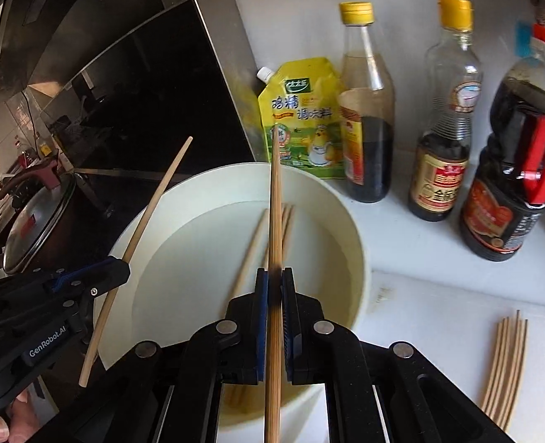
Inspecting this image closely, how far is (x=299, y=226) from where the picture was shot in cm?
29.5

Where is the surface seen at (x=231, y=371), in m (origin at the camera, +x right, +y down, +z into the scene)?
(-0.012, 0.043, 0.064)

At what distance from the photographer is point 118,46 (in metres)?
0.265

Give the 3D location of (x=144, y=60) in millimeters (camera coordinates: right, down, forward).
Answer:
(-183, -228, 276)

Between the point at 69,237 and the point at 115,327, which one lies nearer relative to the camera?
the point at 115,327

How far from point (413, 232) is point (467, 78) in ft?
0.627

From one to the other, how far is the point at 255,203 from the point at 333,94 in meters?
0.179

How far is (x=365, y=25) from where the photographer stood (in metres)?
0.169

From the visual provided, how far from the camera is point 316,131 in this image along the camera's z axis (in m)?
0.335

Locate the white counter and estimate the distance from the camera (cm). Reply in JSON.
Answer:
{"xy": [437, 268], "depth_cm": 24.0}

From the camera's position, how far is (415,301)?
8.41 inches

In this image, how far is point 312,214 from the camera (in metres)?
0.293

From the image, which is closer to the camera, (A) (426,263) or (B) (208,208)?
(A) (426,263)

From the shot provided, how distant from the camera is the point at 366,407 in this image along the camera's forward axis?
4.5cm

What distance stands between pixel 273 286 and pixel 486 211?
0.238 m

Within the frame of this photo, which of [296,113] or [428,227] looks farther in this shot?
[296,113]

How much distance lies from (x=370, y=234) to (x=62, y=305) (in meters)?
0.304

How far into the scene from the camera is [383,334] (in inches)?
8.04
